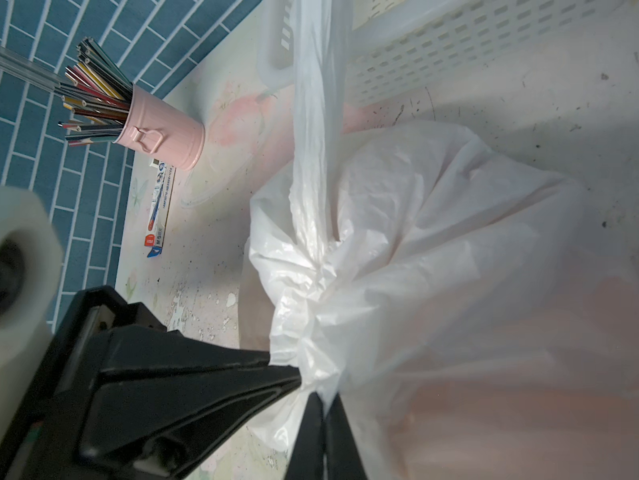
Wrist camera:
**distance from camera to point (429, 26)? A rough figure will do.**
17 cm

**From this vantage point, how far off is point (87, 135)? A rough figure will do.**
42 cm

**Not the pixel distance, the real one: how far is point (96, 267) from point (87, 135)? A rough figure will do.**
42 cm

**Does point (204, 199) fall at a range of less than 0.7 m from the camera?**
Yes

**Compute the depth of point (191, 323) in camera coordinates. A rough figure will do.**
42 cm

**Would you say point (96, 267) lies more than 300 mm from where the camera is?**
Yes

